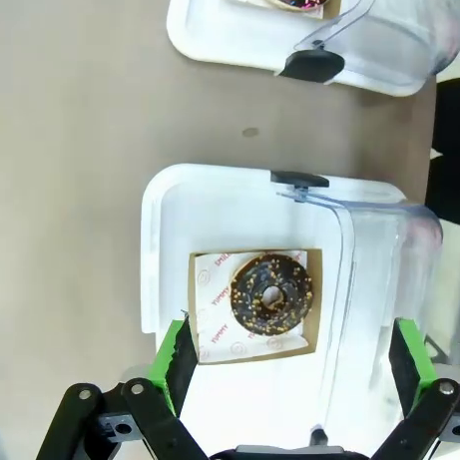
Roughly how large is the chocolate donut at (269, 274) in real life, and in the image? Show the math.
Actual span ≈ 9.0 cm
Edges: (271, 253), (271, 334)
Span in pixels = 334 - 253 = 81 px
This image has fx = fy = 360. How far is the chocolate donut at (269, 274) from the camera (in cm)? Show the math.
Depth = focal length · actual span / span in pixels = 360 · 9.0 / 81 = 40.0 cm
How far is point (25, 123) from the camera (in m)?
0.306
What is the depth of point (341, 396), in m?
0.243
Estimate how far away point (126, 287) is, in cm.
37.0
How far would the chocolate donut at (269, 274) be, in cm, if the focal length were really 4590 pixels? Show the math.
Depth = focal length · actual span / span in pixels = 4590 · 9.0 / 81 = 510.0 cm
